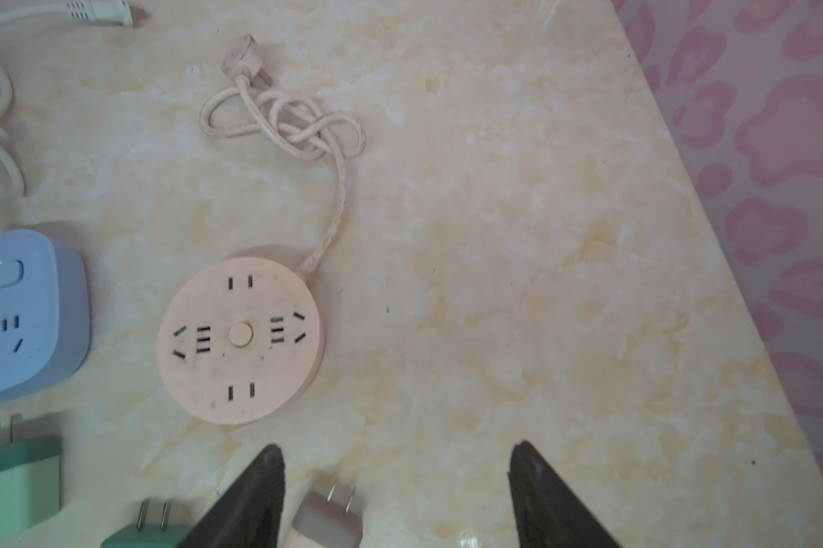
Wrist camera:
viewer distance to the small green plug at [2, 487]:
19 cm.
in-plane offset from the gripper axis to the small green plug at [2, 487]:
21 cm left, then 10 cm down.
